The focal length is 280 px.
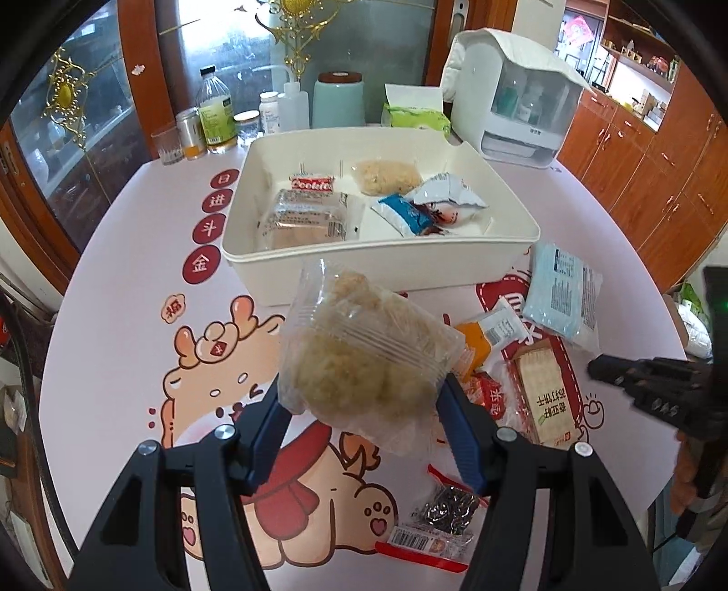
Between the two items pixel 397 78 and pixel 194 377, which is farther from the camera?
pixel 397 78

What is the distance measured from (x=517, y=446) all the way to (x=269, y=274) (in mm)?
218

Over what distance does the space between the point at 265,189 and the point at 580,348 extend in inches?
18.98

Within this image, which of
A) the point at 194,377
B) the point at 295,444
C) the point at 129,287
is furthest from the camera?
the point at 129,287

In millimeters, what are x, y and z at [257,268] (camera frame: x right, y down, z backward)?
(-87, -32, -219)

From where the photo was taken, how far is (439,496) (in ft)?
0.59

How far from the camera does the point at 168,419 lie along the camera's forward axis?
0.684 ft

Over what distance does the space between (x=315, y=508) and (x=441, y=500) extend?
0.10 meters

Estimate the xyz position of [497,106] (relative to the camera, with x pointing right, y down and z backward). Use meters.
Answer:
(0.258, -0.385, -0.383)

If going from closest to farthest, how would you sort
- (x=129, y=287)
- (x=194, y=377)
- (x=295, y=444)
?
1. (x=295, y=444)
2. (x=194, y=377)
3. (x=129, y=287)

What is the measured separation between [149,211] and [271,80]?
0.38m

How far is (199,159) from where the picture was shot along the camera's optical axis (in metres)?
0.46

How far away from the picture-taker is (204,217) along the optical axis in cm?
35.6

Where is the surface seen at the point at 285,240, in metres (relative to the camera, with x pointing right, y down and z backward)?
(-0.084, -0.074, -0.294)

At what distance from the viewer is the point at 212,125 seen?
411 millimetres

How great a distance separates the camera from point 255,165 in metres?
0.32

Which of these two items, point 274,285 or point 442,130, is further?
point 442,130

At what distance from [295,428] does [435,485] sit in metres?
0.13

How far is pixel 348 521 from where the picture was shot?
0.18m

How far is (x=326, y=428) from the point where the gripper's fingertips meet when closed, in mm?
119

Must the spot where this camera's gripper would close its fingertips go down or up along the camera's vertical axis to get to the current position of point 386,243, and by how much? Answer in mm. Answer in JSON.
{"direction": "up", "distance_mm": 86}

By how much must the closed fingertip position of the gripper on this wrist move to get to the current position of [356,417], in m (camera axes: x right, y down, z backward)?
(-0.002, 0.011, 0.021)

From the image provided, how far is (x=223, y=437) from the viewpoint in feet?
0.22

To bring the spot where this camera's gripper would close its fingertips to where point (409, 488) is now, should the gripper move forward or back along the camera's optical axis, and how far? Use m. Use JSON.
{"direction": "forward", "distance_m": 0.066}

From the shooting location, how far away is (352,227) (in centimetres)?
33.2

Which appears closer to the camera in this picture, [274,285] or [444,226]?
[274,285]

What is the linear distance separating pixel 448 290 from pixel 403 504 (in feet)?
0.74
